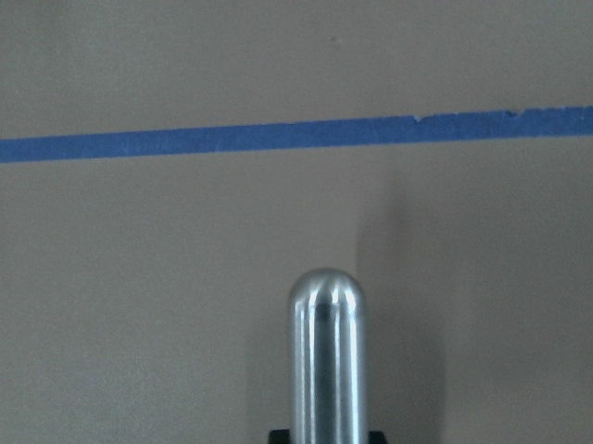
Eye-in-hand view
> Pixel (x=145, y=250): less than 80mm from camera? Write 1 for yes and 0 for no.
0
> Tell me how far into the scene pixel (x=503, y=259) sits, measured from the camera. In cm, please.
15.4cm.
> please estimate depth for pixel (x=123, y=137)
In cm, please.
17.4cm.
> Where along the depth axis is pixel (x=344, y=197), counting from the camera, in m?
0.161m.
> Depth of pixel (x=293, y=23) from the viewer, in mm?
159mm.
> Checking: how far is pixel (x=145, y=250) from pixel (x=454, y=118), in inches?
5.1in.
